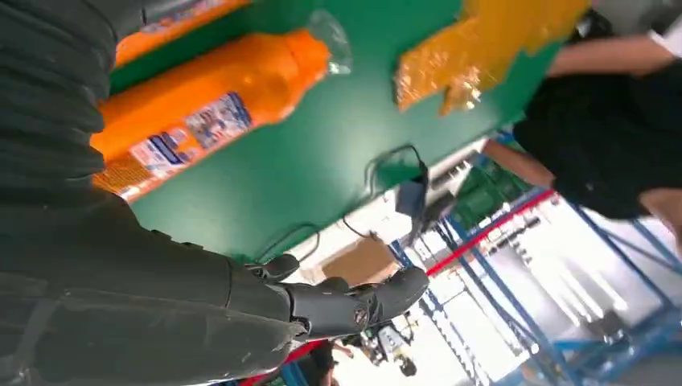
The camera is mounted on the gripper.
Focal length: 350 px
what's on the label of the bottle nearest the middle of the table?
Blue and white print with small pictures
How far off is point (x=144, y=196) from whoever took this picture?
16.8 in
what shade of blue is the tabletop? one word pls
Green
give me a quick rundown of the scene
A black robotic hand is reaching in beside orange bottles on a work table, with shiny amber-yellow packaging further along it. A person in dark clothing stands at the table edge. Behind is a bright industrial-looking space with blue metal framing, a red bar and some cables and a cardboard box.
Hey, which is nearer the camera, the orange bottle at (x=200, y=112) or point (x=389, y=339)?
The orange bottle at (x=200, y=112)
